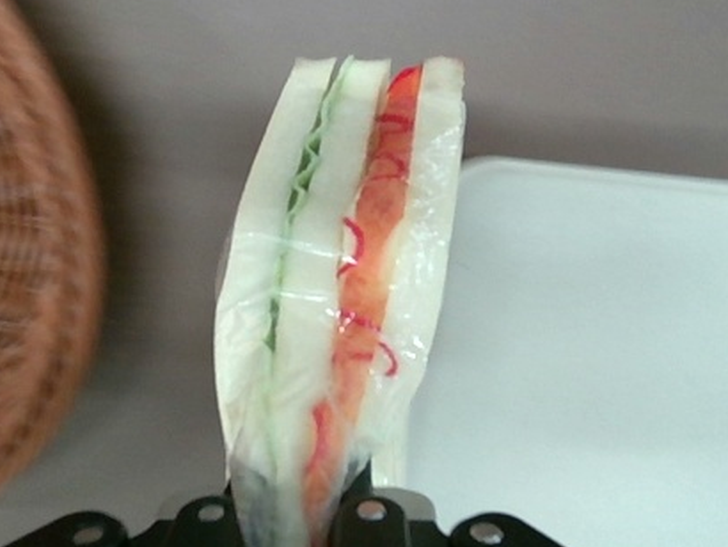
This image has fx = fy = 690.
Q1. What's the z-distance of the spot at (432, 11) from the camera?
A1. 0.28 m.

Q2. What distance is the sandwich near (340, 334) from the camera at?
A2. 0.14 m.

Q3. dist the sandwich near (340, 334) to the spot at (485, 356)?
A3. 0.19 m.

Q4. Could you figure out which of the spot at (629, 166) and the spot at (231, 290) is farther away?
A4. The spot at (629, 166).

Q5. Distance of the spot at (620, 142) from the lens?
A5. 0.29 m.

